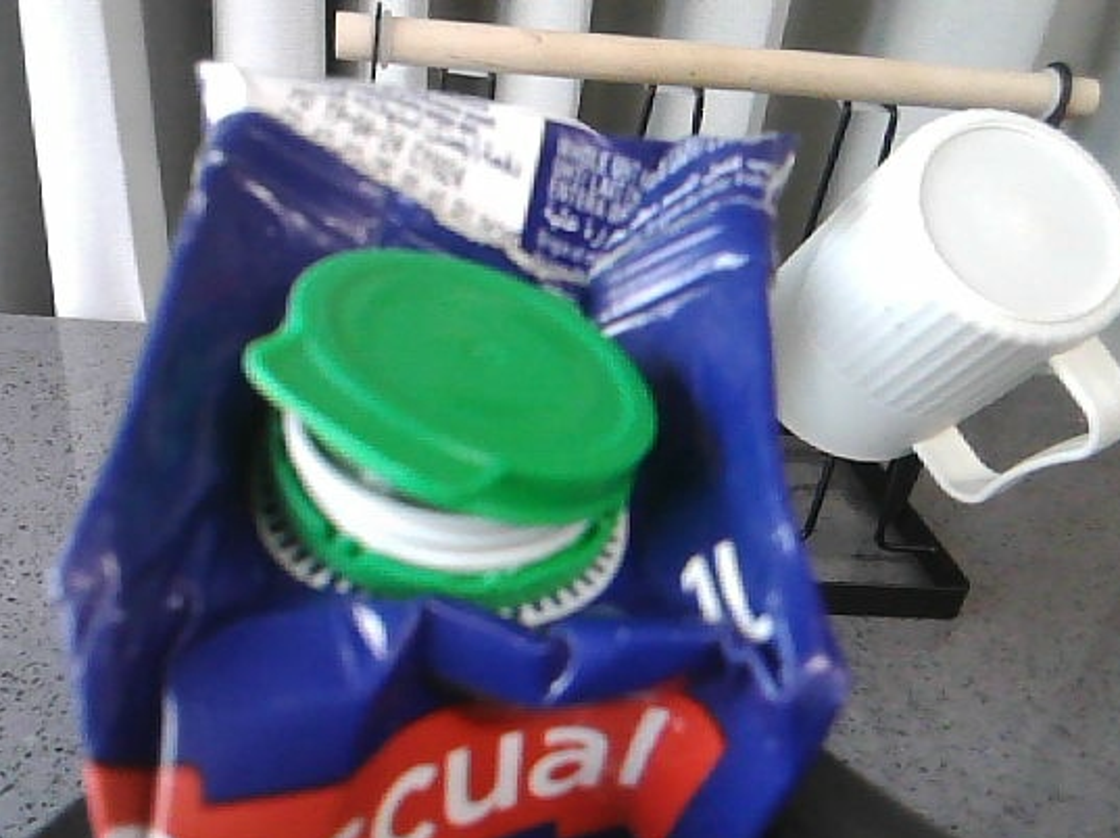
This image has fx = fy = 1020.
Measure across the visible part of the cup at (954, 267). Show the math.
Physical span ≈ 12.3 cm
Edge pixels: (952, 115), (958, 499)
Span in the image = √((958 - 952)² + (499 - 115)²) = 384 px
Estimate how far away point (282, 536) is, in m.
0.07
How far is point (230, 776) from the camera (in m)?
0.06
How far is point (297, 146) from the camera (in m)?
0.09
